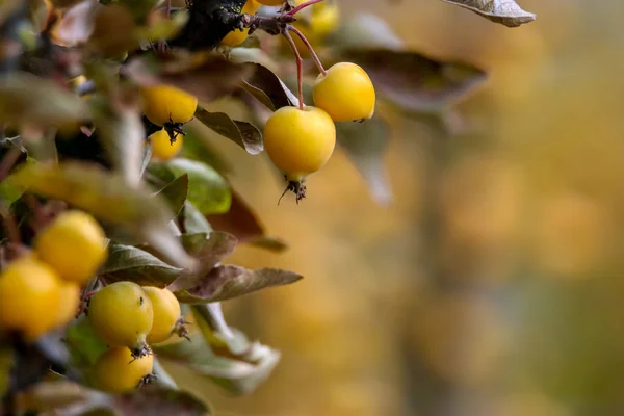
Of the spot at [43, 250] and the spot at [190, 278], which is a longer way from the camera?
the spot at [190, 278]
Next, the distance between the blurry green leaf at pixel [107, 202] and the yellow fruit at pixel [73, 245].
approx. 0.024 m
how far away is the yellow fruit at pixel [73, 245] from the camera in this shot
approx. 0.327 m
What's the camera's distance to the blurry green leaf at pixel [107, 202]?
approx. 0.312 m
How far away from the viewer does the spot at [225, 271] sit?
approx. 0.467 m
Let me know the depth of the spot at [196, 40].
approx. 0.417 m
Give an estimate of the distance between the spot at [190, 278] and the spot at [225, 271].
approx. 0.016 m
what is distance between the spot at [43, 250] and the spot at [196, 40]
approx. 0.122 m
